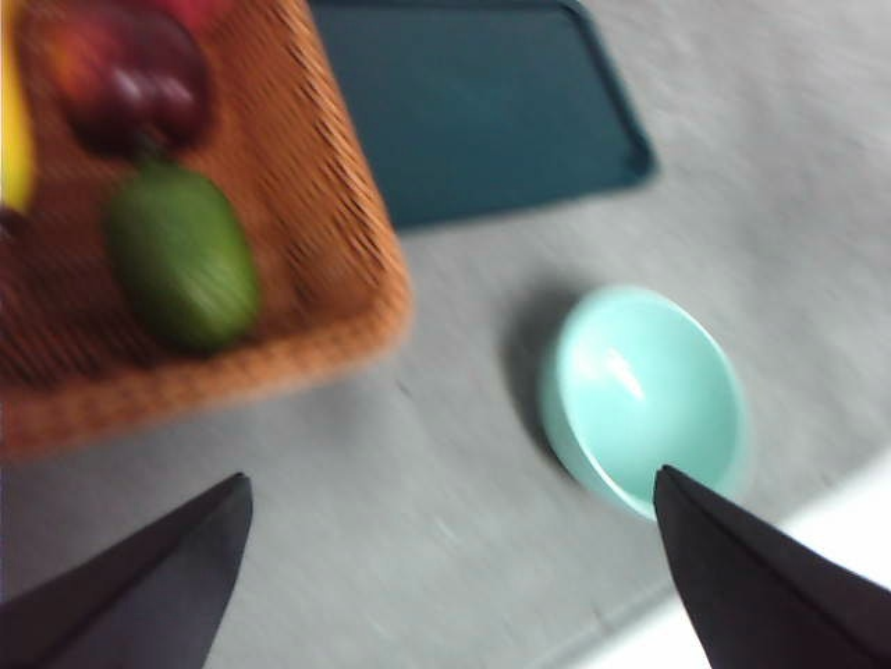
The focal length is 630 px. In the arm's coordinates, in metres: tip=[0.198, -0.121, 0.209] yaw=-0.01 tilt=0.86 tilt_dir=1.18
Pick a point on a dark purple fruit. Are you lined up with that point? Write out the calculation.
Dark purple fruit: at (132, 91)
Where the gripper would land if lowered vertically: (291, 566)
Error right in the picture ≈ -0.095 m
Error up in the picture ≈ 0.176 m
Picture right, in the arm's axes = (cos(yaw), sin(yaw)) = (cos(-0.01), sin(-0.01)) = (1.000, -0.010)
Picture up, in the arm's axes = (-sin(yaw), cos(yaw)) = (0.010, 1.000)
Move = error right * picture right + error up * picture up = -0.095 * (1.000, -0.010) + 0.176 * (0.010, 1.000) = (-0.093, 0.177) m
Target = tip + move = (0.198, -0.121) + (-0.093, 0.177) = (0.105, 0.056) m
Length of the move = sqrt((-0.093)^2 + 0.177^2) = 0.200 m
Lined up (within 0.02 m)? 0.200 >= 0.02, so no
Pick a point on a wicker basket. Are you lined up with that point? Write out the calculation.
Wicker basket: at (336, 209)
Where the gripper would land if lowered vertically: (291, 566)
Error right in the picture ≈ -0.005 m (as if seen from straight overhead; perspective puts the point's pixel right of the landing spot)
Error up in the picture ≈ 0.154 m
Picture right, in the arm's axes = (cos(yaw), sin(yaw)) = (cos(-0.01), sin(-0.01)) = (1.000, -0.010)
Picture up, in the arm's axes = (-sin(yaw), cos(yaw)) = (0.010, 1.000)
Move = error right * picture right + error up * picture up = -0.005 * (1.000, -0.010) + 0.154 * (0.010, 1.000) = (-0.003, 0.154) m
Target = tip + move = (0.198, -0.121) + (-0.003, 0.154) = (0.195, 0.033) m
Length of the move = sqrt((-0.003)^2 + 0.154^2) = 0.154 m
Lined up (within 0.02 m)? 0.154 >= 0.02, so no
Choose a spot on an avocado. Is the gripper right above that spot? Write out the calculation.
Avocado: at (185, 254)
Where the gripper would land if lowered vertically: (291, 566)
Error right in the picture ≈ -0.063 m
Error up in the picture ≈ 0.106 m
Picture right, in the arm's axes = (cos(yaw), sin(yaw)) = (cos(-0.01), sin(-0.01)) = (1.000, -0.010)
Picture up, in the arm's axes = (-sin(yaw), cos(yaw)) = (0.010, 1.000)
Move = error right * picture right + error up * picture up = -0.063 * (1.000, -0.010) + 0.106 * (0.010, 1.000) = (-0.062, 0.107) m
Target = tip + move = (0.198, -0.121) + (-0.062, 0.107) = (0.136, -0.014) m
Length of the move = sqrt((-0.062)^2 + 0.107^2) = 0.124 m
Lined up (within 0.02 m)? 0.124 >= 0.02, so no
